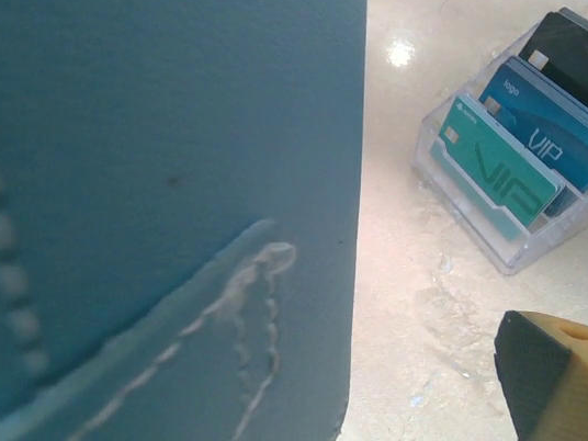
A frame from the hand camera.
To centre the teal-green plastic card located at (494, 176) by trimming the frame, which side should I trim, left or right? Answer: Left
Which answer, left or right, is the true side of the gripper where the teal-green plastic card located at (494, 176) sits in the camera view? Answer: Right
